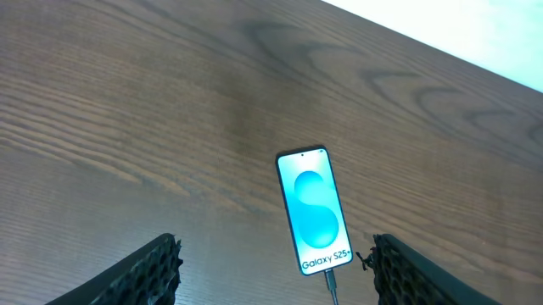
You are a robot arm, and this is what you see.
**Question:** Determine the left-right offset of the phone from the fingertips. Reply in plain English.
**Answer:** Should be 57 millimeters right.

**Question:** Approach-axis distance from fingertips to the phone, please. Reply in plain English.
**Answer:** Approx. 212 millimeters.

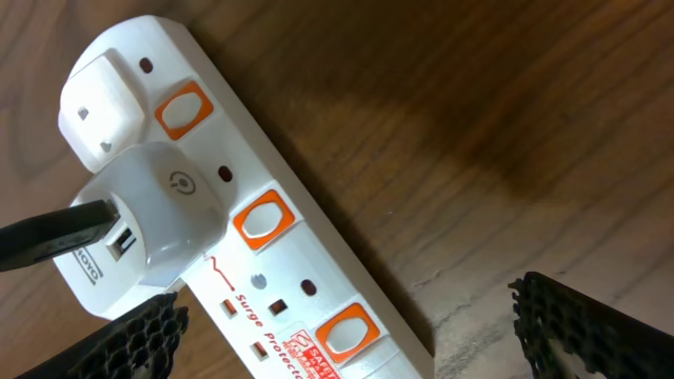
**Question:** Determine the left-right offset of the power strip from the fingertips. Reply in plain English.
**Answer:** Should be 11 millimeters left.

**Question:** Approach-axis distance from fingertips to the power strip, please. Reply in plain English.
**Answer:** Approx. 28 millimeters.

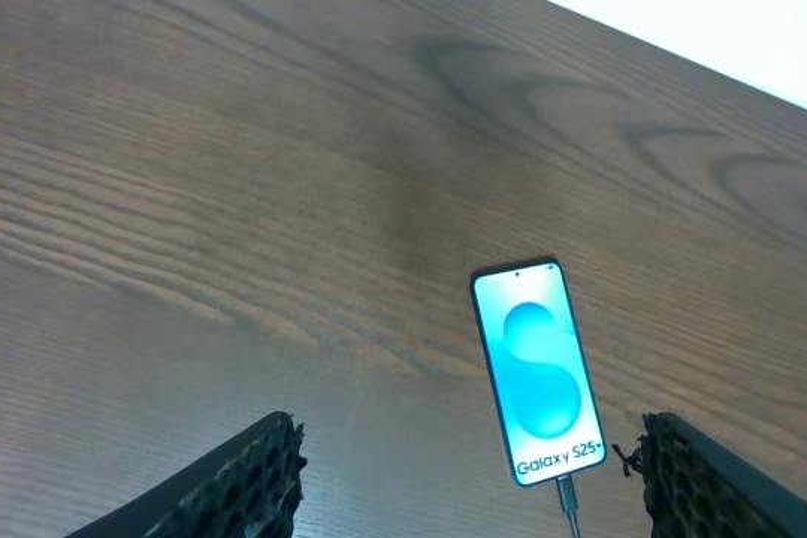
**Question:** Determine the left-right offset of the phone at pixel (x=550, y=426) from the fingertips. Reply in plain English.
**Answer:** Should be 61 millimeters right.

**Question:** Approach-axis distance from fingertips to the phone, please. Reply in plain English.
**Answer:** Approx. 200 millimeters.

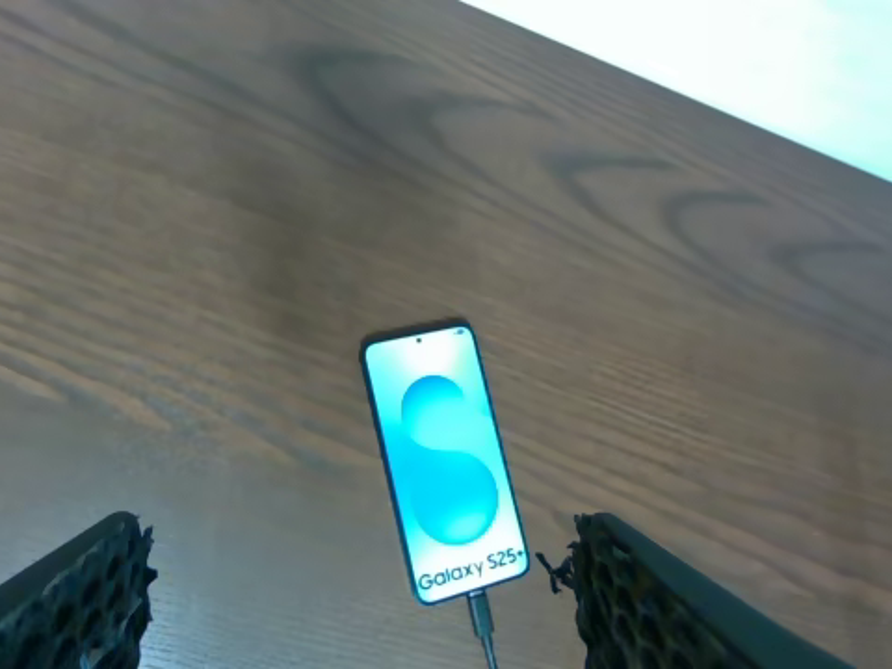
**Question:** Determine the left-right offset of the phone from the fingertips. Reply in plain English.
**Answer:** Should be 57 millimeters right.

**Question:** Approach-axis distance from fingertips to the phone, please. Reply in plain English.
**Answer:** Approx. 212 millimeters.

